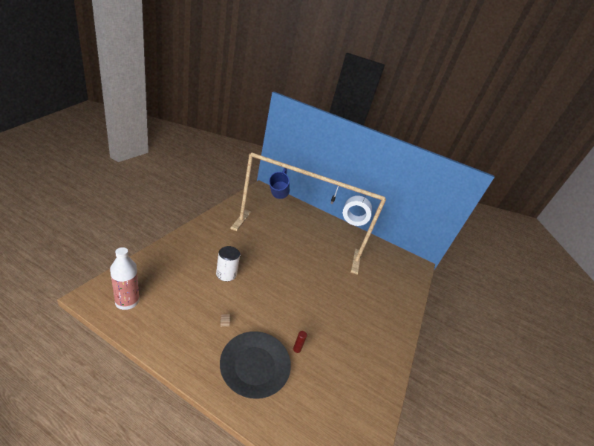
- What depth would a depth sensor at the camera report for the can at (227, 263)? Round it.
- 1.1 m
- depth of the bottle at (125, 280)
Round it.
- 0.9 m
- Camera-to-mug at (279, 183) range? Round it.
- 1.3 m
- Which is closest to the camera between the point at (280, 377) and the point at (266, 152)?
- the point at (280, 377)
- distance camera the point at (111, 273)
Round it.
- 0.9 m
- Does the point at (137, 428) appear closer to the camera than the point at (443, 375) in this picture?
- yes
